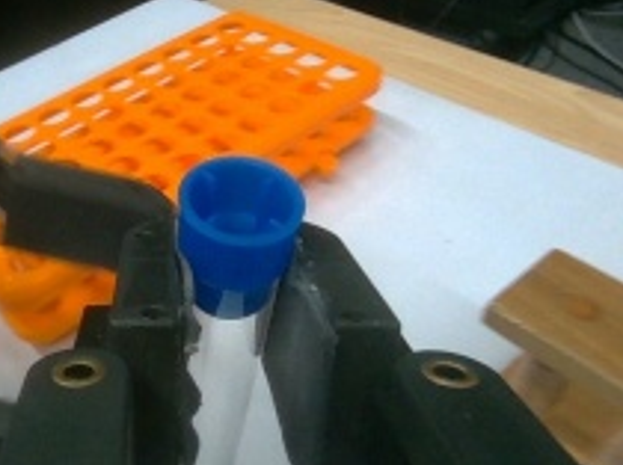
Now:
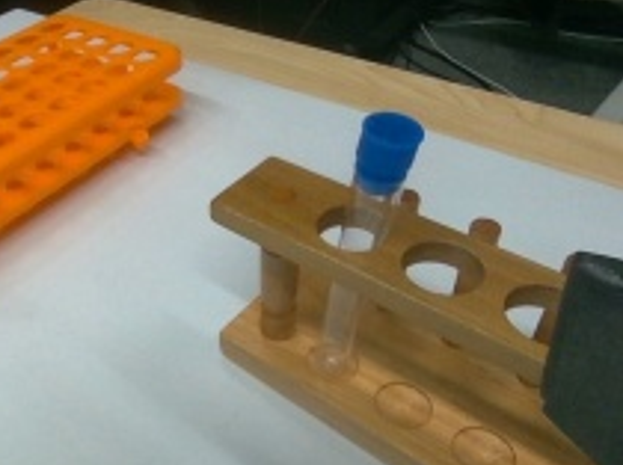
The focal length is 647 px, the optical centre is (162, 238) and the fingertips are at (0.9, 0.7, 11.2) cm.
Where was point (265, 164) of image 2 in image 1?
[549, 259]
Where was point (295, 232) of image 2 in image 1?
[611, 367]
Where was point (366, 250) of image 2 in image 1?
out of view
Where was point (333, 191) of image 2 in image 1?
out of view
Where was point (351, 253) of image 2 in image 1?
out of view
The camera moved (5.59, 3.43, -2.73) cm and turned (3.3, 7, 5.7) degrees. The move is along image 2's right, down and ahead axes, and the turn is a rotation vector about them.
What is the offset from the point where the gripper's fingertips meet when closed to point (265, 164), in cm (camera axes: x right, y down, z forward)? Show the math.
Same point in image 1: (549, 259)
Lens distortion: small
Without the rotation = (549, 259) rotated by (-3.3, -7, -5.7) degrees = (451, 261)
Parallax in x = 451 - 265 = 186 px
Pixels from centre = 451 - 162 = 289 px
Depth = (focal length * move right - pixels from centre * move ahead) / parallax = (647 * 5.59 - 289 * (-2.73)) / 186 = (3616.73 - (-788.97)) / 186 = 4405.7 / 186 = 23.7 cm
Right of the camera = (x - centre x) * depth / focal length = (265 - 162) * 23.7 / 647 = 3.8 cm
Down from the camera = (y - centre y) * depth / focal length = (164 - 238) * 23.7 / 647 = -2.7 cm
Offset = (right, down, depth) - fingertips = (3.8, -2.7, 23.7) - (0.9, 0.7, 11.2) = (2.9, -3.4, 12.5) cm
If I closed now, would that point be between the fingertips? no
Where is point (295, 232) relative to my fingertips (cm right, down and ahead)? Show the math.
Same point in image 1: (611, 367)
Lens distortion: small
Without the rotation = (611, 367) rotated by (-3.3, -7, -5.7) degrees = (518, 356)
Parallax in x = 518 - 295 = 223 px
Pixels from centre = 518 - 162 = 356 px
Depth = (focal length * move right - pixels from centre * move ahead) / parallax = (647 * 5.59 - 356 * (-2.73)) / 223 = (3616.73 - (-971.88)) / 223 = 4588.61 / 223 = 20.6 cm
Right of the camera = (x - centre x) * depth / focal length = (295 - 162) * 20.6 / 647 = 4.2 cm
Down from the camera = (y - centre y) * depth / focal length = (232 - 238) * 20.6 / 647 = -0.2 cm
Offset = (right, down, depth) - fingertips = (4.2, -0.2, 20.6) - (0.9, 0.7, 11.2) = (3.3, -0.9, 9.4) cm
If I closed now, would that point be between the fingertips? no
